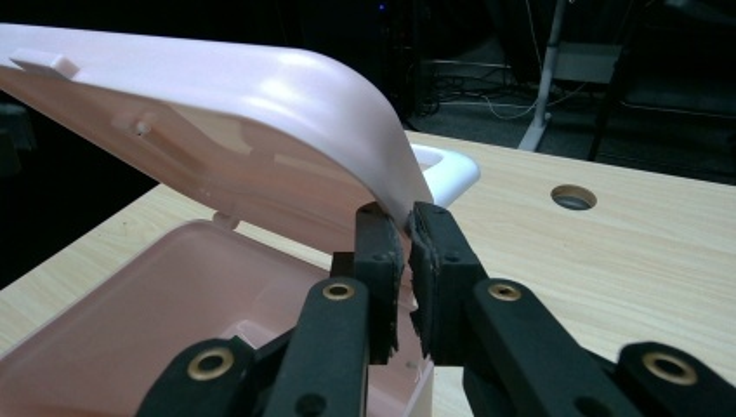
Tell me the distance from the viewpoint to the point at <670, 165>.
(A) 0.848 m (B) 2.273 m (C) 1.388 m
(C)
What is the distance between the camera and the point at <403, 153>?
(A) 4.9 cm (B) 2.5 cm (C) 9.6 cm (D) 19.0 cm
(C)
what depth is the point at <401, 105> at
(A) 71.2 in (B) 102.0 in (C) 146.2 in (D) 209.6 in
(A)
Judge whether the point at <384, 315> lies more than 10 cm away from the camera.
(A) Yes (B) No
(B)
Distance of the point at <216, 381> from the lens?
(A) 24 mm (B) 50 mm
(B)
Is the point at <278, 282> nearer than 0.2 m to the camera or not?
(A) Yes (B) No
(B)
